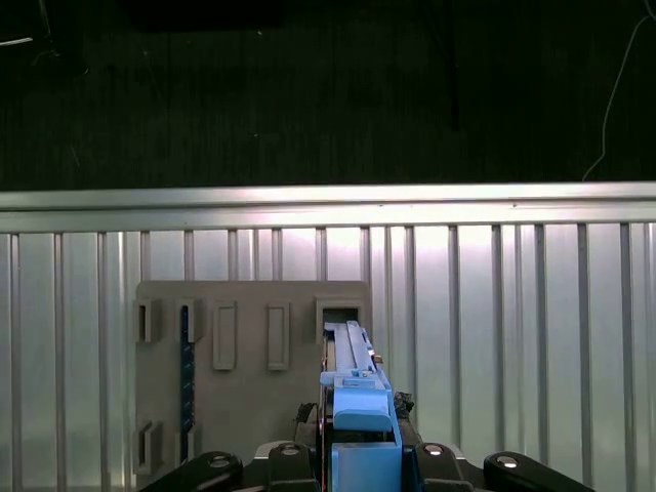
The photo places the surface at (x=258, y=347) at a depth of 353mm.
Of the surface at (x=653, y=141) and the surface at (x=639, y=354), the camera is farther from the surface at (x=653, y=141).
The distance between the lens and the surface at (x=650, y=286) is 368mm.
